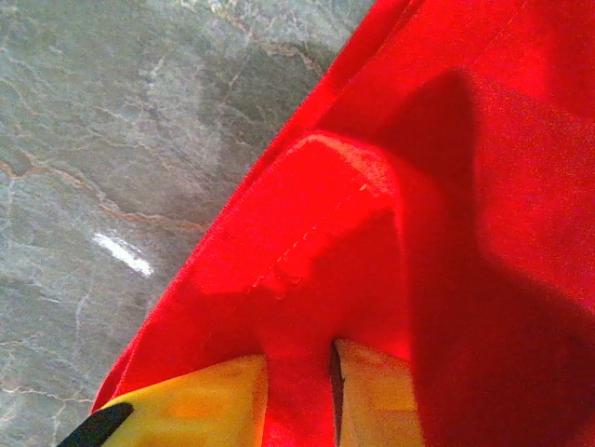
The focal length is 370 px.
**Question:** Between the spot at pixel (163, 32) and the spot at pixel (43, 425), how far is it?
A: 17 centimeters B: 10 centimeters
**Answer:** B: 10 centimeters

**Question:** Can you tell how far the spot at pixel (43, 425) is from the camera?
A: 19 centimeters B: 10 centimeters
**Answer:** B: 10 centimeters

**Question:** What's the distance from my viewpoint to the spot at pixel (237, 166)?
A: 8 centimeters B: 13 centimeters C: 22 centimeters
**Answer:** A: 8 centimeters

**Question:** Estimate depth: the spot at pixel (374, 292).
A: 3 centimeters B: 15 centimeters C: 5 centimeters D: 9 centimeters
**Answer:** D: 9 centimeters

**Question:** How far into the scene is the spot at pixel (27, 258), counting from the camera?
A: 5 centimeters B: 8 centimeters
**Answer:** B: 8 centimeters

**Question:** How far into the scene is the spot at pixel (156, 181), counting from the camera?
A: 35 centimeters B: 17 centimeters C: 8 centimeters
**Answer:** C: 8 centimeters

